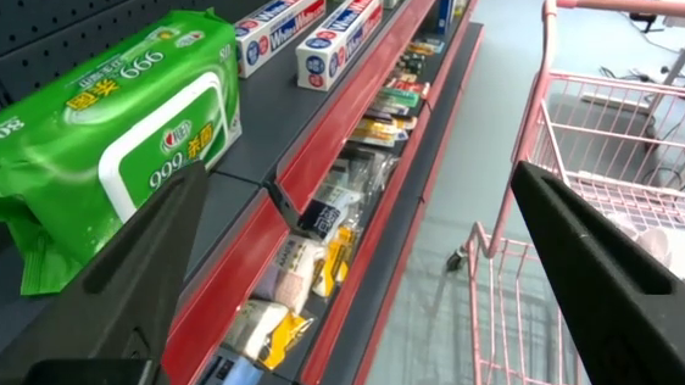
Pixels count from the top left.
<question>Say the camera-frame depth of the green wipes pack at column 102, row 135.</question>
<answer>21.8 centimetres</answer>
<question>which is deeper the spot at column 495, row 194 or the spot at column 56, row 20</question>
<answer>The spot at column 495, row 194</answer>
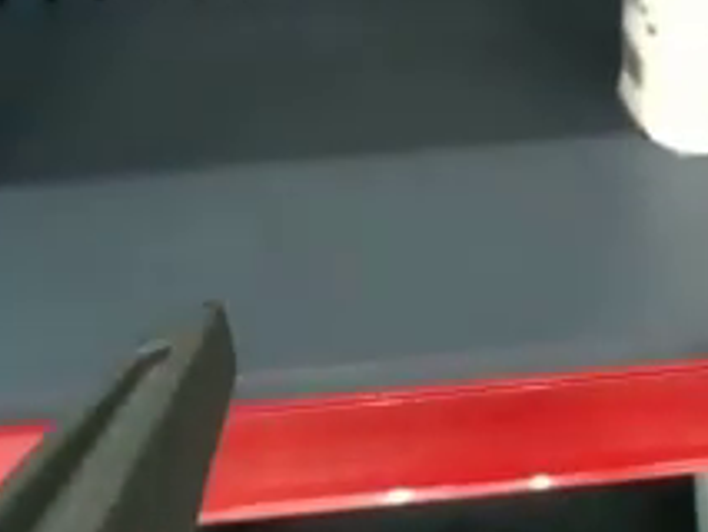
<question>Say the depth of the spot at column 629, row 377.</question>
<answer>34.1 centimetres</answer>
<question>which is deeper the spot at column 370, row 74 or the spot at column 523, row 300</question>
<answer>The spot at column 370, row 74</answer>
